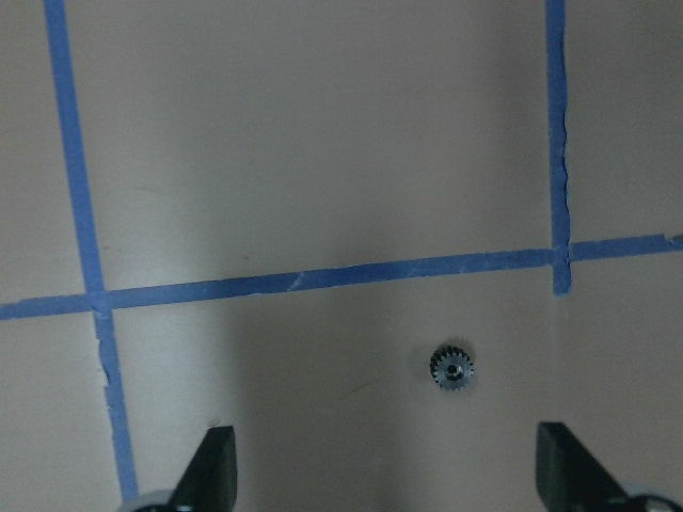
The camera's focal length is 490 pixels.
The camera depth at the point at (217, 286) is 25.0 cm.
The point at (566, 404) lies at roughly 26.1 cm from the camera.
The point at (165, 69) has a depth from the camera of 23.5 cm.
The point at (63, 313) and the point at (217, 286) sit about 8.0 cm from each other.
The picture puts the point at (556, 238) at a depth of 24.9 cm.
The point at (465, 222) has a depth from the camera of 24.7 cm.
Relative to the camera, the point at (63, 313) sits at a depth of 25.1 cm.
